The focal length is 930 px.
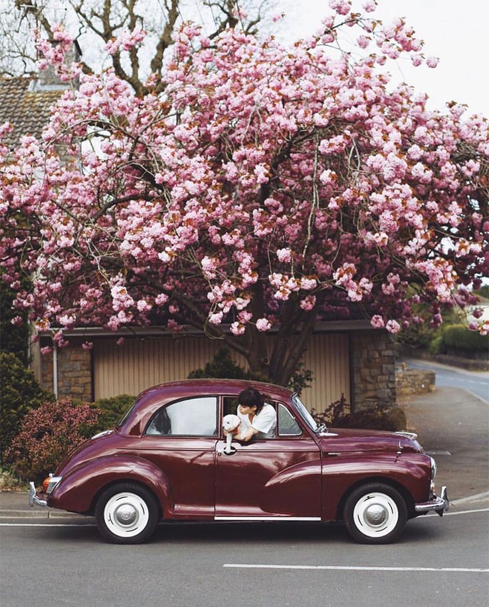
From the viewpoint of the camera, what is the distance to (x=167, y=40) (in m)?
31.5

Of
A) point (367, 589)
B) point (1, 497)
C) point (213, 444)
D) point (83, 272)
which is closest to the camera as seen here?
point (367, 589)

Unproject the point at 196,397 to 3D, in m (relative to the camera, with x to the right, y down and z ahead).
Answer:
(-0.52, 1.03, 10.15)

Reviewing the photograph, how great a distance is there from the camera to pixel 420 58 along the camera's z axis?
14.4 metres

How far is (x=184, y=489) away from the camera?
9.94 m

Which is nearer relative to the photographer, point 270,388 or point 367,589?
point 367,589

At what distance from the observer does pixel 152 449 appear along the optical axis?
32.9ft

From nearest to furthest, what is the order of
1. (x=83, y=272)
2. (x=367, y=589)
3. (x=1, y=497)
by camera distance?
(x=367, y=589)
(x=1, y=497)
(x=83, y=272)

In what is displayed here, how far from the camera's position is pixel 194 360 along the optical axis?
20188 millimetres

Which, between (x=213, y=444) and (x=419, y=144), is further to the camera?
(x=419, y=144)

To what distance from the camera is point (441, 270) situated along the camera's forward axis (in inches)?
524

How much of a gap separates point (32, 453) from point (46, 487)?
3.53 m

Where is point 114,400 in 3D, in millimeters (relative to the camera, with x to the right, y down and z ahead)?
(-2168, 1619, 15586)

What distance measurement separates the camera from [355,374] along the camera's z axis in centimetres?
1992

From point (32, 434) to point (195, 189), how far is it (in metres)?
4.46

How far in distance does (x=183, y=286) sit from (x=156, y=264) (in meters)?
1.66

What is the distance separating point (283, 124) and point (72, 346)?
28.1ft

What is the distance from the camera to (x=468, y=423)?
23500mm

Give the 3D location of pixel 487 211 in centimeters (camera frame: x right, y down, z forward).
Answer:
(399, -152, 1534)

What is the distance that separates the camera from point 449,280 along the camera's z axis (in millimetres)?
13328

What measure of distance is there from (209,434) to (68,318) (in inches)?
238

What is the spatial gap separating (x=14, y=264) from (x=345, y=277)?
6.24 metres

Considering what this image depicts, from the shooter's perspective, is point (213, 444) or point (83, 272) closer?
point (213, 444)
